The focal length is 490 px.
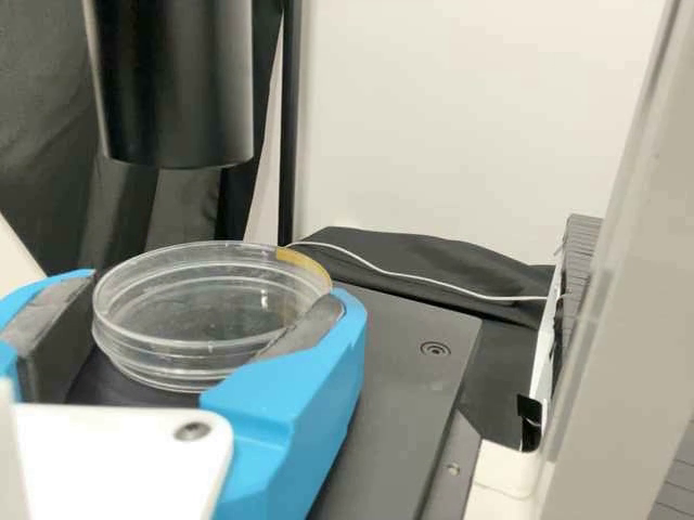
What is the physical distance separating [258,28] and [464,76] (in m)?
0.344

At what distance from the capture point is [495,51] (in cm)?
72.9

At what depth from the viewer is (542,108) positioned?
0.742 m

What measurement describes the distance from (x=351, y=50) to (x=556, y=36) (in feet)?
1.030

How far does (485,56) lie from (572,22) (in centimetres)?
12.2

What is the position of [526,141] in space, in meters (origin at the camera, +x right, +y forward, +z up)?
(0.283, 0.774, 0.186)

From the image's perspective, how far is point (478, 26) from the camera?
2.367 ft

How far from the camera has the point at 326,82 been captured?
2.810ft

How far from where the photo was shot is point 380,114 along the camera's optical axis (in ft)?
2.779

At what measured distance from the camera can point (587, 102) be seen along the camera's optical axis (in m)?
0.711

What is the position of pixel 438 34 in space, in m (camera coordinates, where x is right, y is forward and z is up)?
(0.140, 0.749, 0.344)

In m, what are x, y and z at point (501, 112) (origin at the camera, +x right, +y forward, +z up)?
(0.242, 0.768, 0.231)

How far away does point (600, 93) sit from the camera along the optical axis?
69.8 centimetres

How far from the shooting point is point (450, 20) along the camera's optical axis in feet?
2.404

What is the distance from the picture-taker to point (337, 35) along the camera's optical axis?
2.660 feet
